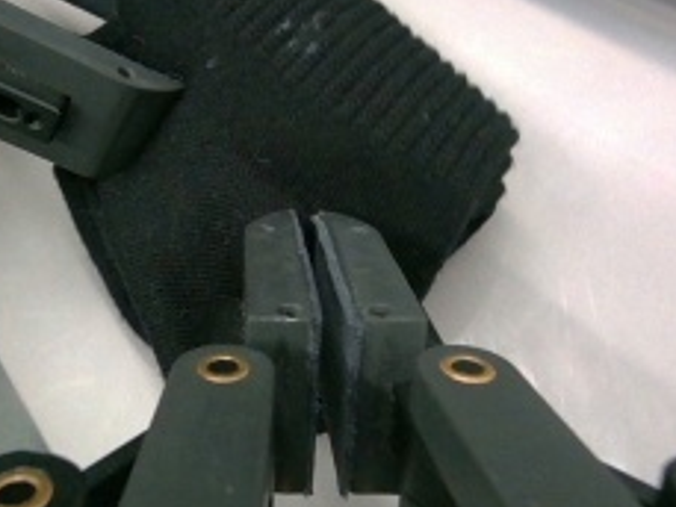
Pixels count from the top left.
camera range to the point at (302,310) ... 8 cm
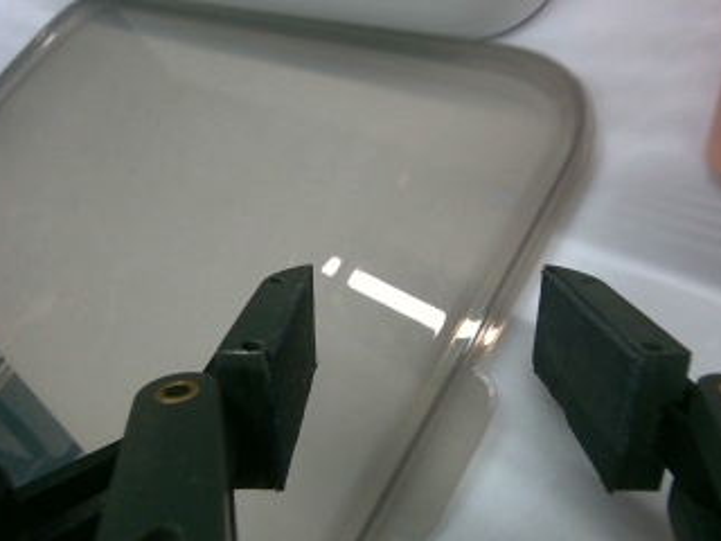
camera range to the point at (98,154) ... 22 cm
